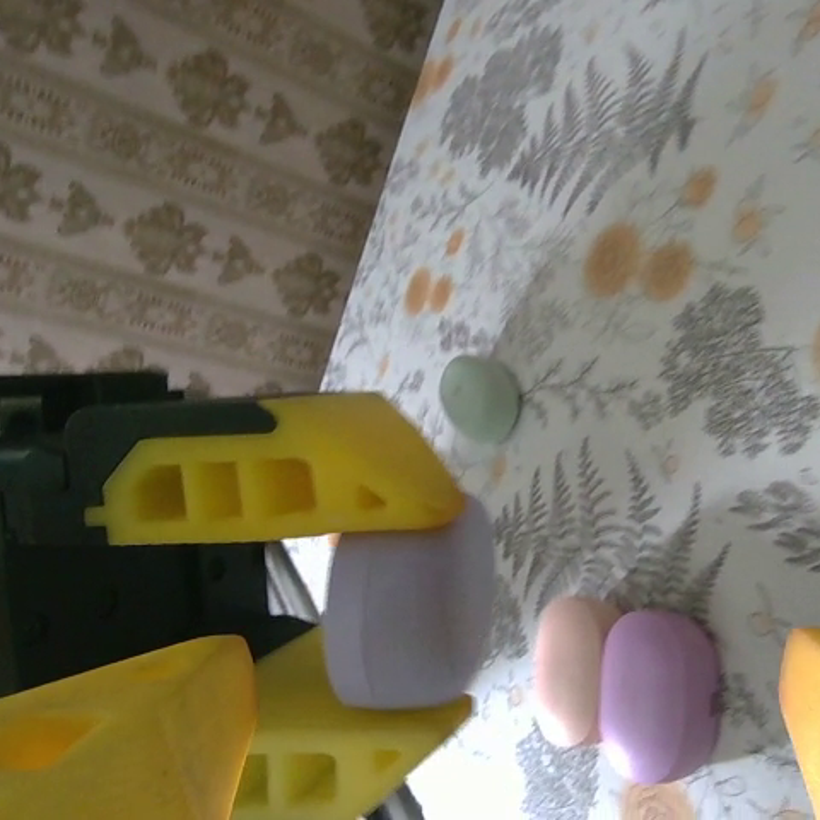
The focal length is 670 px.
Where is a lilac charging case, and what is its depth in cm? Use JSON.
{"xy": [407, 607], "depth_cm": 11.7}
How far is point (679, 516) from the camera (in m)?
0.274
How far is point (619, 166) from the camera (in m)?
0.352
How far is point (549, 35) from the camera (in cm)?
43.9
